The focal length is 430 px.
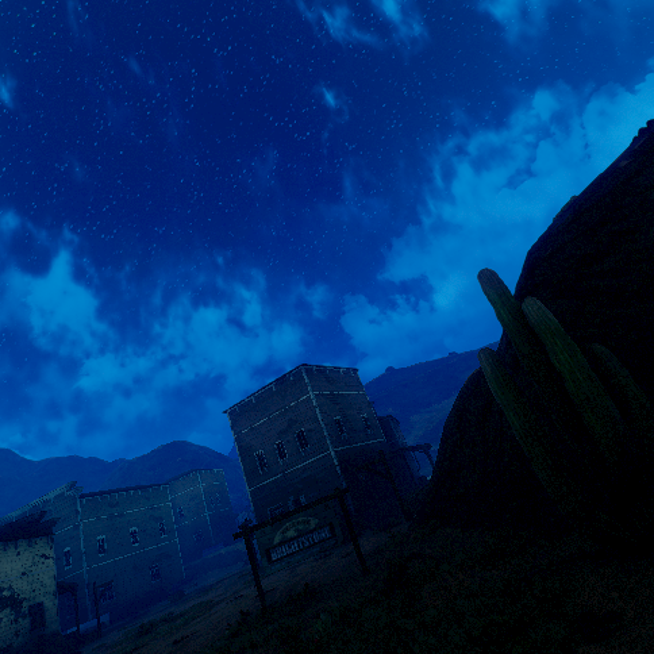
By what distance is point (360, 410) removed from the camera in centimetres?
3516

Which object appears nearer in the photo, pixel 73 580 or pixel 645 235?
pixel 645 235

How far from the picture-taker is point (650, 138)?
11370 millimetres

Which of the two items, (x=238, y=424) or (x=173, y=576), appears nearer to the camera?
(x=238, y=424)

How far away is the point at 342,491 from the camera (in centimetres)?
1303

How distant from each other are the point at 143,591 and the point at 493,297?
168 ft

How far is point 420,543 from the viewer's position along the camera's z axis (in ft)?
40.7

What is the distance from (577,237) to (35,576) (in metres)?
35.9

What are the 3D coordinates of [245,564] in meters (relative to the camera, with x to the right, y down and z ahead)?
(-8.73, 24.94, 48.15)

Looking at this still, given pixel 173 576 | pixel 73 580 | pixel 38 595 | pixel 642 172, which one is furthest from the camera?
pixel 173 576

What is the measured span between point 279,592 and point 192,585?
3709 centimetres

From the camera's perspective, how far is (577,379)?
5591 mm

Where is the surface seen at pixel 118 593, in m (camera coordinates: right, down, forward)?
(-19.71, 24.94, 42.76)

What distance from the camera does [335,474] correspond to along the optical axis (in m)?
29.0

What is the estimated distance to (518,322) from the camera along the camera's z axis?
6512 mm

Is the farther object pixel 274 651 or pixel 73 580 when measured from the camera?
pixel 73 580

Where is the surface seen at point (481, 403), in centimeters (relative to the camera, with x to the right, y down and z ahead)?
(423, 205, 1218)

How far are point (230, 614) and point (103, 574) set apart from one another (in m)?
34.4

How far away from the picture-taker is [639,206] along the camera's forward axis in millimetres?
9503

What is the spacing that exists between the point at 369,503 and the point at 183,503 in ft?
151

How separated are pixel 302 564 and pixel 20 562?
19.2 m

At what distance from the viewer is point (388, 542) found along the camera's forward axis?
50.4 ft

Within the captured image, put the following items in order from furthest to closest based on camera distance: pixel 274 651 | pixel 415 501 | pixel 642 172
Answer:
1. pixel 415 501
2. pixel 642 172
3. pixel 274 651
